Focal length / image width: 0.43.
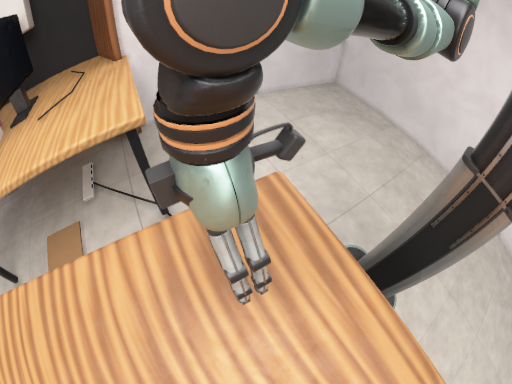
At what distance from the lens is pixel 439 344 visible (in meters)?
0.800

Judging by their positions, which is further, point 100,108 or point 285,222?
point 100,108

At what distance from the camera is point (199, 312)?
0.319 m

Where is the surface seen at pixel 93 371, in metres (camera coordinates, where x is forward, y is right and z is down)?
(0.215, -0.283, 0.313)

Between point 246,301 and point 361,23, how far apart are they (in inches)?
10.24

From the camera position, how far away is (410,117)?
199.7 centimetres

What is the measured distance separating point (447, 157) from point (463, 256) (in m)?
2.147

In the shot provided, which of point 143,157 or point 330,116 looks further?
point 330,116

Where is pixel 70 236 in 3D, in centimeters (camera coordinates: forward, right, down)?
(108.4, -124.2, 29.8)

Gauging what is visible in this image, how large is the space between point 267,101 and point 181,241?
209.9 centimetres

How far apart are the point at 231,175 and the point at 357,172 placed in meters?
1.729

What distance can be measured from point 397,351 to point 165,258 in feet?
1.565

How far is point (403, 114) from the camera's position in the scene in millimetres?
2064

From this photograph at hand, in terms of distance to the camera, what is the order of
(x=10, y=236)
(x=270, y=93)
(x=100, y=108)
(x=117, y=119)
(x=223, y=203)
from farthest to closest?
(x=270, y=93) → (x=10, y=236) → (x=100, y=108) → (x=117, y=119) → (x=223, y=203)

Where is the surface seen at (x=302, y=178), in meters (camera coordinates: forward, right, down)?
(1.547, 0.332, -0.097)

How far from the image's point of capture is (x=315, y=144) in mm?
1801

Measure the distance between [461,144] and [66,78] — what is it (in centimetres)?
363.1

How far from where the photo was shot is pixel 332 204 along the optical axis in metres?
1.424

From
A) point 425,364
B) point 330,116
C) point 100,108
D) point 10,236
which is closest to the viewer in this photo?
point 425,364

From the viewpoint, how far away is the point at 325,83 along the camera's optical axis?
2.686 m

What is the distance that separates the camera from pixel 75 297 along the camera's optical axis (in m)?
0.291

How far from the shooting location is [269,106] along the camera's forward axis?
2129mm

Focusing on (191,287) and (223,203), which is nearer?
(223,203)
